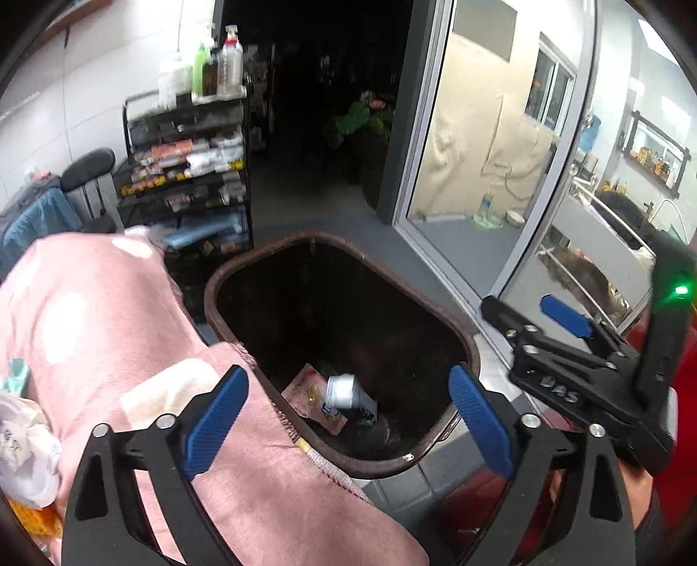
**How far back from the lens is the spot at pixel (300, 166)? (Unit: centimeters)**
239.8 cm.

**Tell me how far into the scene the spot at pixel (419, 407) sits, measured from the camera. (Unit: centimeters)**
37.2 cm.

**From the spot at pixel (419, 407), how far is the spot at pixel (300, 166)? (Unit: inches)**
100.0 in.

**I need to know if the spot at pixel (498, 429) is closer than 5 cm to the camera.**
No.

